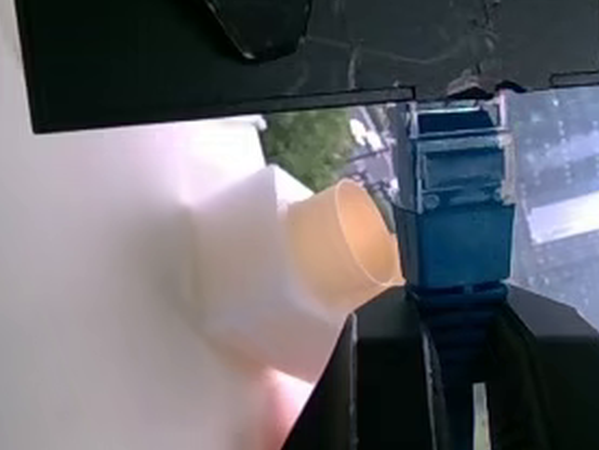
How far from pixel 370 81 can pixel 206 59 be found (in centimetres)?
1.7

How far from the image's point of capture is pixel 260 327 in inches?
17.89

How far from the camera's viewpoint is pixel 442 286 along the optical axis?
0.092 m

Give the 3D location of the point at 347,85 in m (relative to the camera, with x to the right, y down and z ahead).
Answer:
(0.005, -0.015, 0.091)

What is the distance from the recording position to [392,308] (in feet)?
0.317

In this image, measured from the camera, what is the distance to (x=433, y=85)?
92mm

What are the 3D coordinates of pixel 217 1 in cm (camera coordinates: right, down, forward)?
(-0.8, -2.2, 8.6)

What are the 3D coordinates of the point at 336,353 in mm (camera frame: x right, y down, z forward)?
(4, 14, 90)

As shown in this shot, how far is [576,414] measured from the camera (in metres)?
0.070

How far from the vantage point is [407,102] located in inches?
3.50

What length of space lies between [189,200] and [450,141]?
40.7cm

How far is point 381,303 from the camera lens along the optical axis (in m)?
0.098

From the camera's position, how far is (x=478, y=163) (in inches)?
3.50

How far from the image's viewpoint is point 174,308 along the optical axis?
1.406 feet
